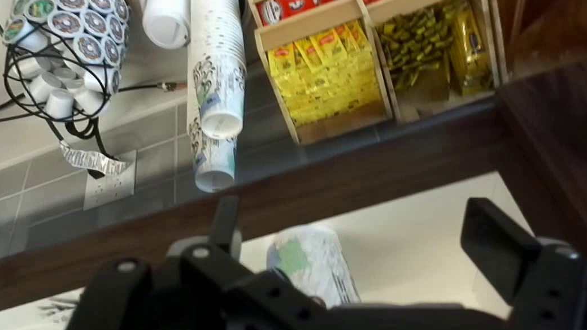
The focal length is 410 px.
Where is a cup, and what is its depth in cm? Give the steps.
Location: (60, 101)
Opposite edges: (57, 119), (60, 88)
Span in the image = sqrt((60 - 57)^2 + (119 - 88)^2) = 31 px
Physical span: about 5.5 cm
Depth = focal length * physical span / span in the image = 410 * 5.5 / 31 = 72.7 cm
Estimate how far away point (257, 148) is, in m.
0.802
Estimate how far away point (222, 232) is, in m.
0.129
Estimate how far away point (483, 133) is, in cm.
31.7
